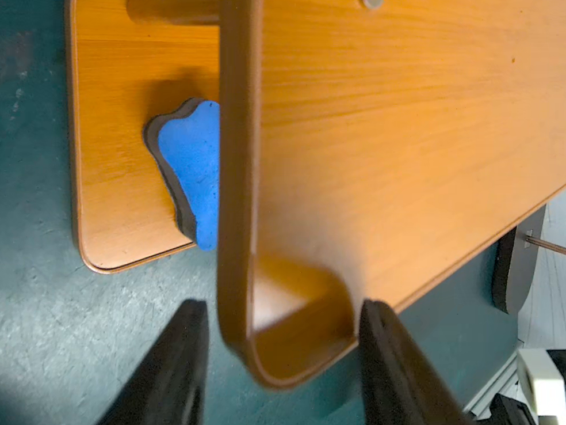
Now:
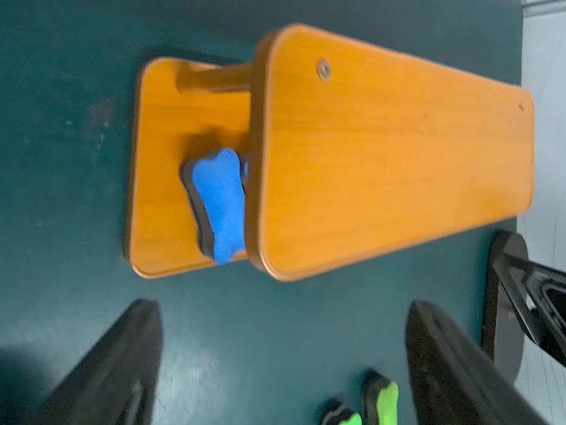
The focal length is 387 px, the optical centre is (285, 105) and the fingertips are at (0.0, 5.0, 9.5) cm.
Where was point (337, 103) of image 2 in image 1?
[390, 55]
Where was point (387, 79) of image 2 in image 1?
[469, 2]
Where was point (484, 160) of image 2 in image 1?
out of view
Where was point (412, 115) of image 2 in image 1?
[497, 60]
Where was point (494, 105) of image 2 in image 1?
out of view
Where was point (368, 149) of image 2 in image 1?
[438, 129]
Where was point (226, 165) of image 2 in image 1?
[207, 125]
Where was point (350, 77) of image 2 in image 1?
[413, 2]
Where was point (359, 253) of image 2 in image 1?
[414, 292]
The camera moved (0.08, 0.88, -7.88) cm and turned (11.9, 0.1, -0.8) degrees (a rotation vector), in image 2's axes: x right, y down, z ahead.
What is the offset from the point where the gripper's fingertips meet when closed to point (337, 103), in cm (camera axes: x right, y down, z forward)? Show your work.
Match in image 1: (390, 55)
Lens distortion: small
With the camera's turn undone = (390, 55) rotated by (-11.9, -0.1, 0.8) degrees = (389, 137)
Parallax in x = 389 - 337 = 52 px
Pixels from centre = 389 - 285 = 104 px
Depth = (focal length · move right - pixels from centre · move ahead) / parallax = (387 · 0.08 - 104 · (-7.88)) / 52 = (30.96 - (-819.52)) / 52 = 850.48 / 52 = 16.4 cm
Right of the camera = (x - centre x) · depth / focal length = (337 - 285) · 16.4 / 387 = 2.2 cm
Down from the camera = (y - centre y) · depth / focal length = (103 - 105) · 16.4 / 387 = -0.1 cm
From the fingertips = (right, down, depth) - fingertips = (2.2, -0.1, 16.4) - (0.0, 5.0, 9.5) = (2.2, -5.1, 6.9) cm
Between the fingers? no
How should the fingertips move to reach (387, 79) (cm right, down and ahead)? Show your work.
Match in image 1: (469, 2)
Lens distortion: small
With the camera's turn undone = (469, 2) rotated by (-11.9, -0.1, 0.8) degrees = (463, 87)
Parallax in x = 463 - 387 = 76 px
Pixels from centre = 463 - 285 = 178 px
Depth = (focal length · move right - pixels from centre · move ahead) / parallax = (387 · 0.08 - 178 · (-7.88)) / 76 = (30.96 - (-1402.64)) / 76 = 1433.6 / 76 = 18.9 cm
Right of the camera = (x - centre x) · depth / focal length = (387 - 285) · 18.9 / 387 = 5.0 cm
Down from the camera = (y - centre y) · depth / focal length = (79 - 105) · 18.9 / 387 = -1.3 cm
From the fingertips = (right, down, depth) - fingertips = (5.0, -1.3, 18.9) - (0.0, 5.0, 9.5) = (5.0, -6.3, 9.4) cm
Between the fingers? no
